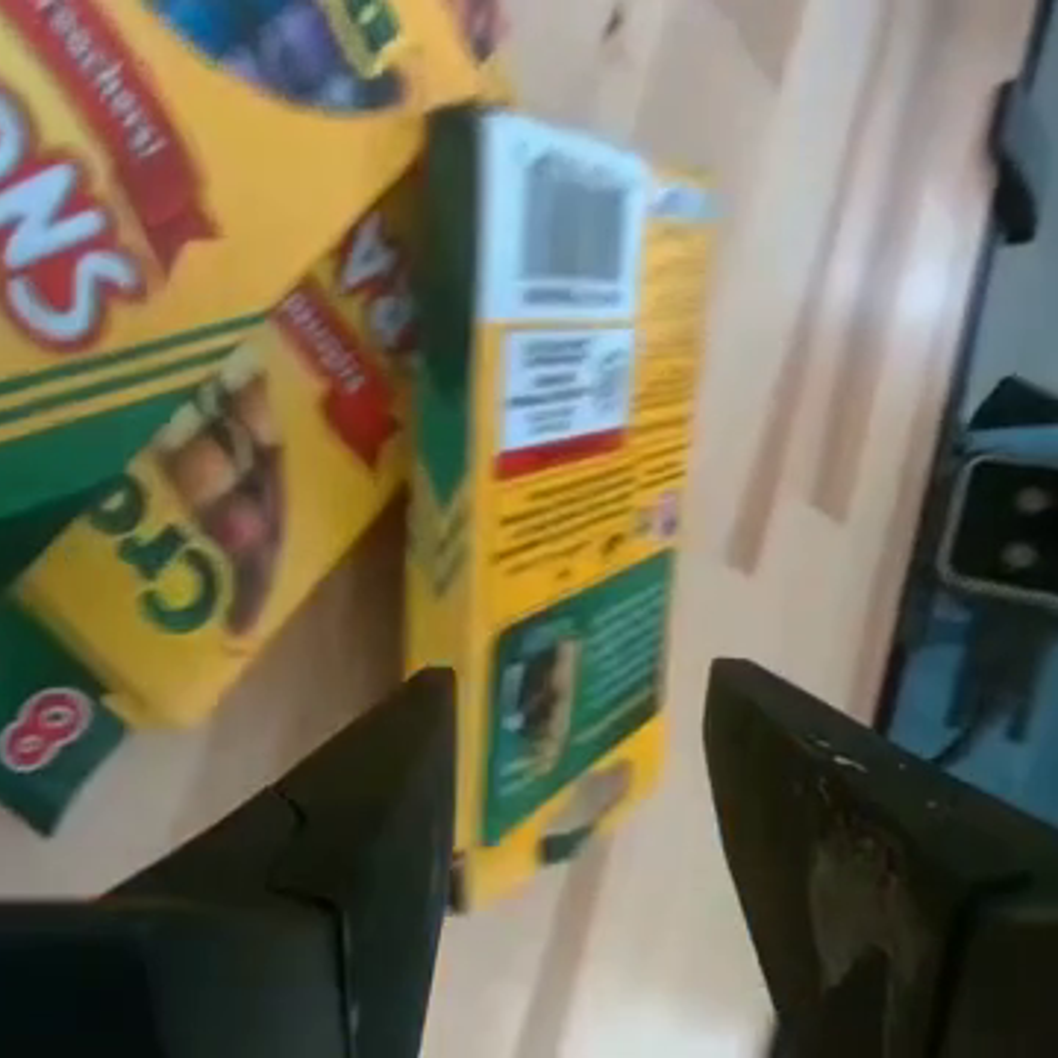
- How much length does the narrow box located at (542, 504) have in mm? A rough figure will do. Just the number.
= 115
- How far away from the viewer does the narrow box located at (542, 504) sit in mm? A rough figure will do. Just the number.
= 142
